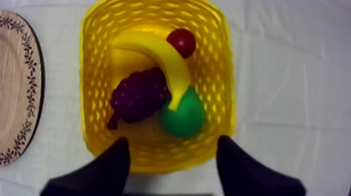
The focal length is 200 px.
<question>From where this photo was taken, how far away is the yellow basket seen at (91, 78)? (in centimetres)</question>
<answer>22.8</answer>
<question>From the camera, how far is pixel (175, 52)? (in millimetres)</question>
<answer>267</answer>
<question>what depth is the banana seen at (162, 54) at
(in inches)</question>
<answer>10.5</answer>
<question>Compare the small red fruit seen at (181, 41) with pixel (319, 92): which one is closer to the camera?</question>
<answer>small red fruit seen at (181, 41)</answer>
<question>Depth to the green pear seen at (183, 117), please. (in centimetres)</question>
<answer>27.3</answer>
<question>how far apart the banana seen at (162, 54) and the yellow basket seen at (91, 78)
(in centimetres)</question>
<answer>9.7</answer>
